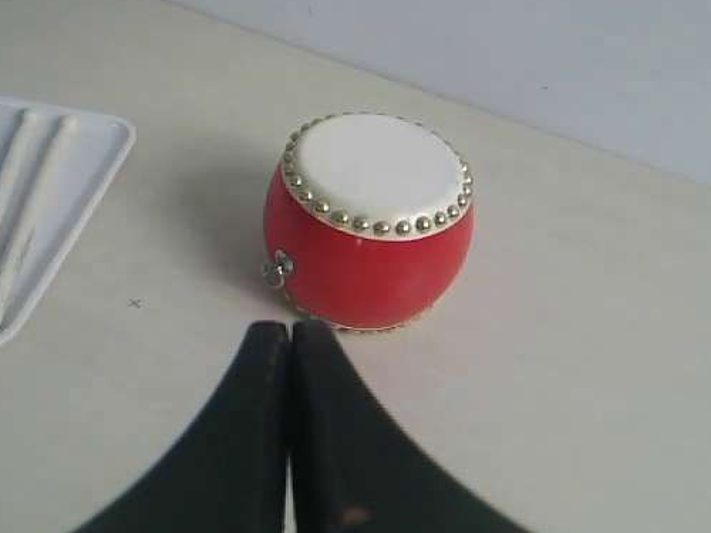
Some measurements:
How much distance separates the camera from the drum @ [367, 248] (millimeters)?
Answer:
405mm
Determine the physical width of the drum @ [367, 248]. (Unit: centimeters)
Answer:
13.1cm
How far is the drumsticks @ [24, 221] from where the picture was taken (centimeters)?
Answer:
51.1cm
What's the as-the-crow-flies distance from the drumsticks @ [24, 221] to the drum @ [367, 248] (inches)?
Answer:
10.2in
